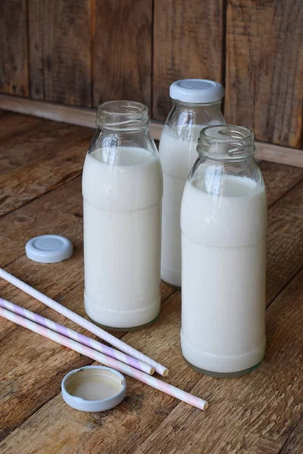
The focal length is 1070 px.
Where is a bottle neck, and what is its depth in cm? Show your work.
Position in the image: (226, 143)
Endpoints: (198, 142), (254, 144)
Apparent size = sqrt((254 - 198)^2 + (144 - 142)^2) = 56 px
Actual size: about 4.0 cm
Depth = focal length * actual size / apparent size = 1070 * 4.0 / 56 = 76.4 cm
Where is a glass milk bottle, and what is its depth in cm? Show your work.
Position in the image: (224, 255)
Endpoints: (222, 375), (226, 125)
Apparent size = sqrt((226 - 222)^2 + (375 - 125)^2) = 250 px
Actual size: about 18.3 cm
Depth = focal length * actual size / apparent size = 1070 * 18.3 / 250 = 78.3 cm
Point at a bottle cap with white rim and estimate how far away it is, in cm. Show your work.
Position in the image: (93, 388)
Endpoints: (61, 390), (126, 387)
Apparent size = sqrt((126 - 61)^2 + (390 - 387)^2) = 65 px
Actual size: about 4.8 cm
Depth = focal length * actual size / apparent size = 1070 * 4.8 / 65 = 79.0 cm
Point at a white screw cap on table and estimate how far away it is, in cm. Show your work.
Position in the image: (48, 249)
Endpoints: (25, 249), (72, 248)
Apparent size = sqrt((72 - 25)^2 + (249 - 248)^2) = 47 px
Actual size: about 4.4 cm
Depth = focal length * actual size / apparent size = 1070 * 4.4 / 47 = 100.2 cm
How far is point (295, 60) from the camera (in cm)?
124.5
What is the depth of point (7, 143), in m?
1.347
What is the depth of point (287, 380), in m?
0.813
